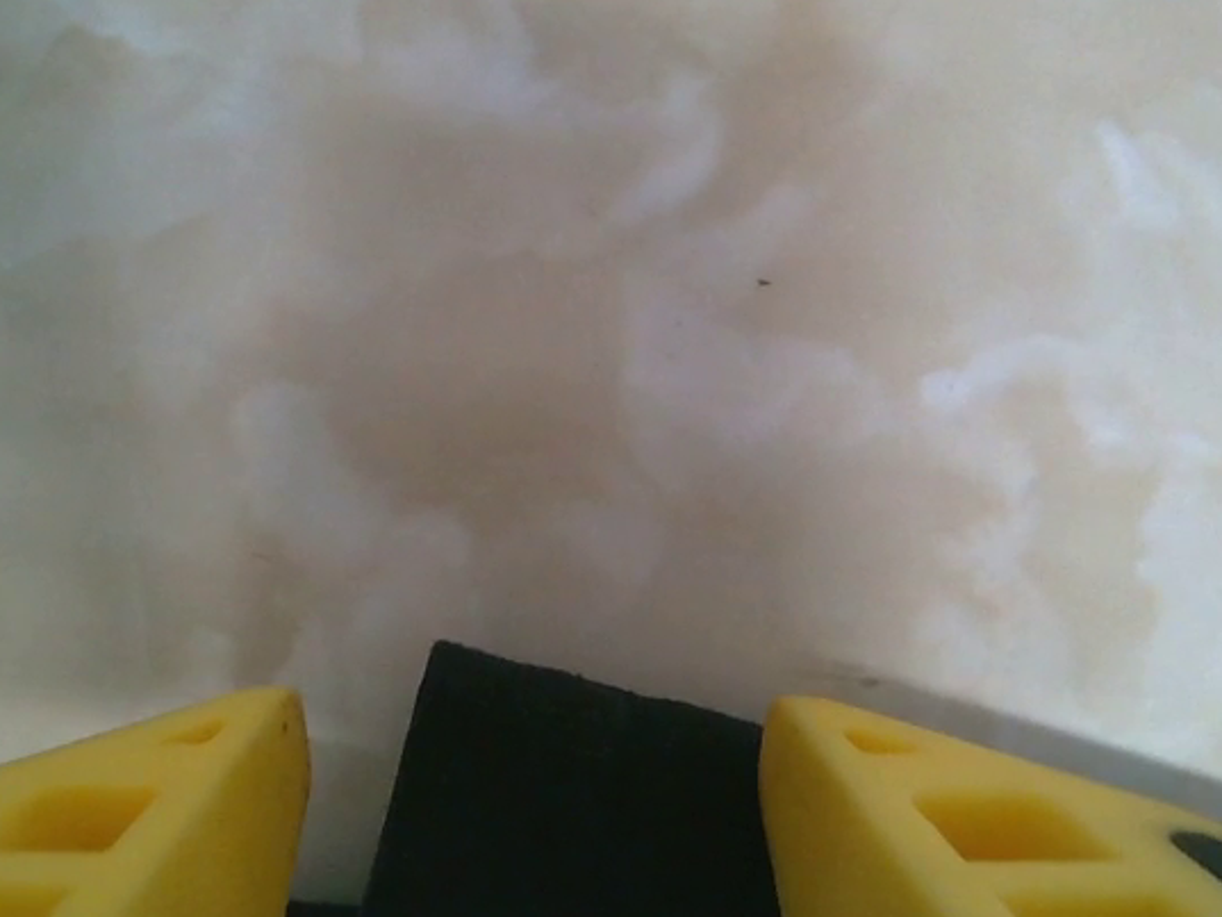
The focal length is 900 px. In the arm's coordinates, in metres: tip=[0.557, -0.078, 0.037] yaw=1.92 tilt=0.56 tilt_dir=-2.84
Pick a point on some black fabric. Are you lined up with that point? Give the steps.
Black fabric: pixel (576, 813)
Going straight down, the gripper lands at: (534, 719)
Offset right in the picture ≈ 0.005 m
Offset up in the picture ≈ -0.010 m
Picture right, in the arm's axes = (cos(yaw), sin(yaw)) = (cos(1.92), sin(1.92)) = (-0.342, 0.940)
Picture up, in the arm's axes = (-sin(yaw), cos(yaw)) = (-0.940, -0.342)
Move = offset right × picture right + offset up × picture up = 0.005 × (-0.342, 0.940) + (-0.010) × (-0.940, -0.342) = (0.008, 0.008) m
Goal = tip + move = (0.557, -0.078) + (0.008, 0.008) = (0.565, -0.070) m
Distance to move = √(0.008² + 0.008²) = 0.011 m
Lined up (within 0.02 m)? 0.011 < 0.02, so yes
